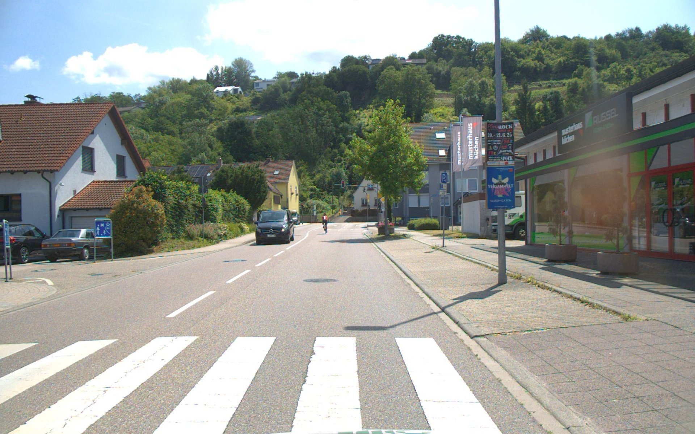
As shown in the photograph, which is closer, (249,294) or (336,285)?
(249,294)

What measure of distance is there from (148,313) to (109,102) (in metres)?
29.0

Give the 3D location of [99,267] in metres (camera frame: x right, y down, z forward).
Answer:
(-8.58, 1.75, 19.75)

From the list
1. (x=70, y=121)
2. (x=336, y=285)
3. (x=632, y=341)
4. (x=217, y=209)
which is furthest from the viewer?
(x=217, y=209)

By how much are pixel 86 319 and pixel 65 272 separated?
10.7 meters

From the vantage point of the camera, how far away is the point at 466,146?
117ft

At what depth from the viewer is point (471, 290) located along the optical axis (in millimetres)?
11596

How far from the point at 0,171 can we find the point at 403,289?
2488cm

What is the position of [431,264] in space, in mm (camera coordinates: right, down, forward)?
(2359, 1462, 17592)

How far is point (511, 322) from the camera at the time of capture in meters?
8.12

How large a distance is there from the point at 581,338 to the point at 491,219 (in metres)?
28.1

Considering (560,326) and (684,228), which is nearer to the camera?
(560,326)

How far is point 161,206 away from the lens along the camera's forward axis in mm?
26930

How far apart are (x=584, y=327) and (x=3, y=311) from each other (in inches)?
371

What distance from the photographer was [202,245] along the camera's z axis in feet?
100

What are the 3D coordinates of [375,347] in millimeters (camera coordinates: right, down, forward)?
(257, 1465, 6699)

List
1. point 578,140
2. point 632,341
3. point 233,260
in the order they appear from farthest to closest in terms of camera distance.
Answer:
point 233,260 > point 578,140 > point 632,341

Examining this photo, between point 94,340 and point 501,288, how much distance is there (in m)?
7.37

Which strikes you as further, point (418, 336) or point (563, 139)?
point (563, 139)

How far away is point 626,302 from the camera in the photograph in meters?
8.73

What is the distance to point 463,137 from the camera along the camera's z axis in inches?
1410

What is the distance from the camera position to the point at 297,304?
10012mm

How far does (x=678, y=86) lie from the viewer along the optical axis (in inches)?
536
